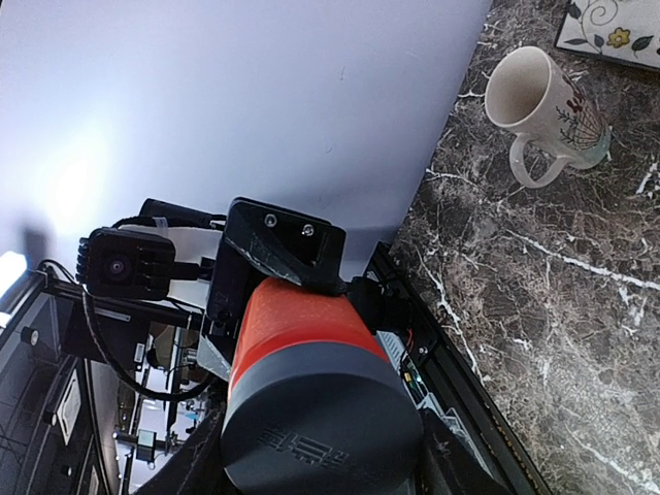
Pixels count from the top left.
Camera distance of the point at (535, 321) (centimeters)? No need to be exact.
36 centimeters.
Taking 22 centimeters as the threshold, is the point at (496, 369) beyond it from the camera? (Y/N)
Y.
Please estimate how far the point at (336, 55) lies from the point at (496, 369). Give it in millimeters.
573 millimeters.
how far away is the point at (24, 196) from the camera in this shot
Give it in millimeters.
559 millimeters.
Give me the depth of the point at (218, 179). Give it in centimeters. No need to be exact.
65 centimeters.
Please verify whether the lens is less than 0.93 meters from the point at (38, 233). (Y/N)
Y.
